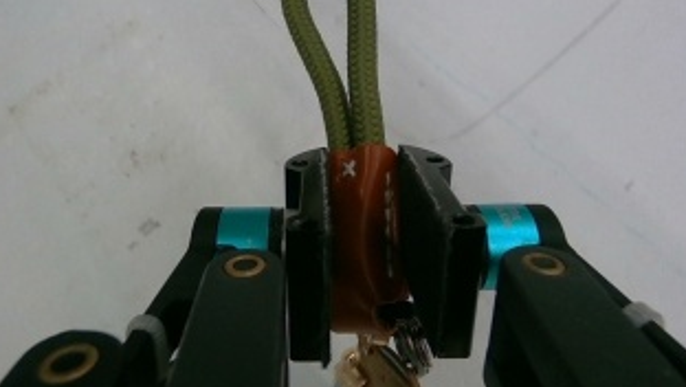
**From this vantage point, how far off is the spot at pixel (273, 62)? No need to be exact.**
Depth: 21 cm.

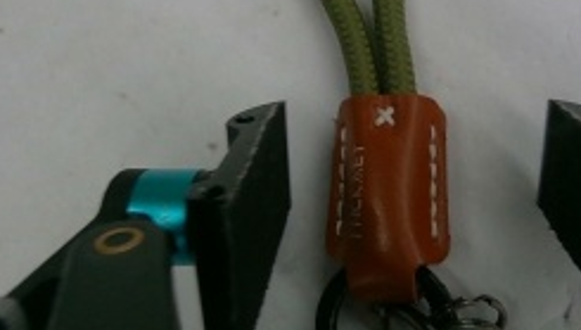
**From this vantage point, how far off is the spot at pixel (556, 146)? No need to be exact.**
Depth: 8 cm.

